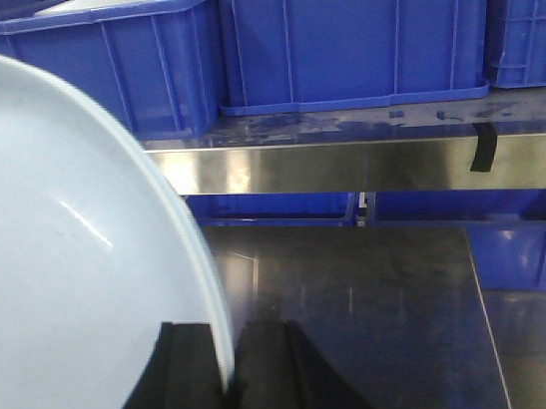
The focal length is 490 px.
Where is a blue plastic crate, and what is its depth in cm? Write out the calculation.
Pixel: (300, 55)
Opposite edges: (227, 57), (483, 55)
Apparent span = √((483 − 227)² + (57 − 55)²) = 256 px
Actual span ≈ 32.4 cm
Depth = focal length × actual span ÷ apparent span = 490 × 32.4 ÷ 256 = 62.0 cm
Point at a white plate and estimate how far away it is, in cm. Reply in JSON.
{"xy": [54, 248], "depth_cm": 15.8}
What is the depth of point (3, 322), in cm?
16.4
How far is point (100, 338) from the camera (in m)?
0.153
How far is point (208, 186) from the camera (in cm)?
59.8
